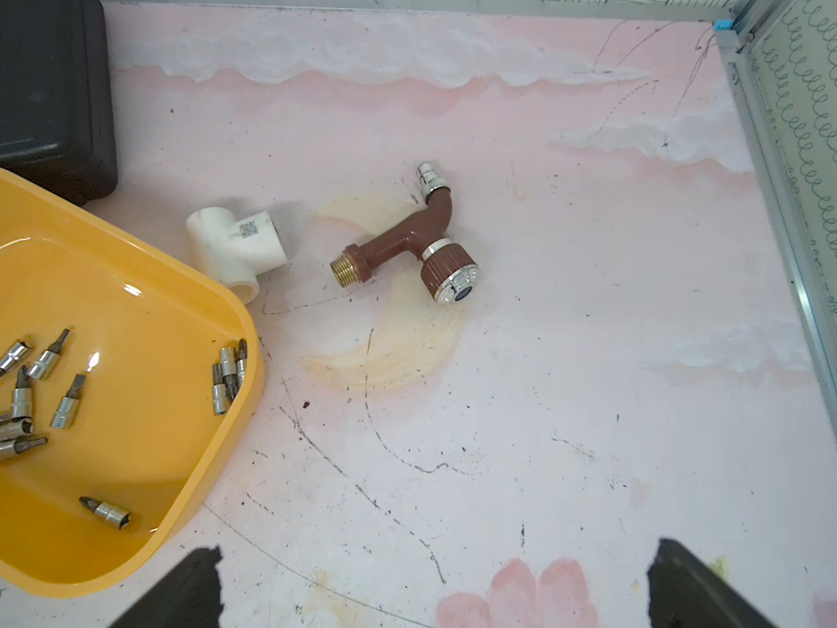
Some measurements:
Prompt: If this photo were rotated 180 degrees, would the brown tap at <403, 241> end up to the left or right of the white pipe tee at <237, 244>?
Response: Left

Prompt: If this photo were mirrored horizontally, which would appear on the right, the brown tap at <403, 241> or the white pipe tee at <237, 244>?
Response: The white pipe tee

